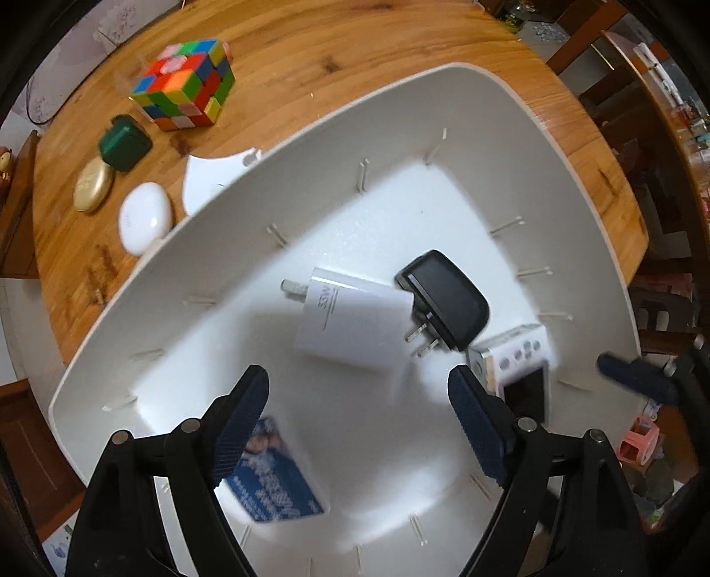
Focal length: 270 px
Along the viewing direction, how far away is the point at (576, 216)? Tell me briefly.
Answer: Depth: 0.099 m.
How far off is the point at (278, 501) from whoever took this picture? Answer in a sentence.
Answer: It's about 0.127 m away.
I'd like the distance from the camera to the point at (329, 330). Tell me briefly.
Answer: 0.135 m from the camera.
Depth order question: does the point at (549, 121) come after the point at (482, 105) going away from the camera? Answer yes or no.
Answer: yes
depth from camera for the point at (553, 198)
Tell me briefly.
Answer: Depth: 0.106 m.
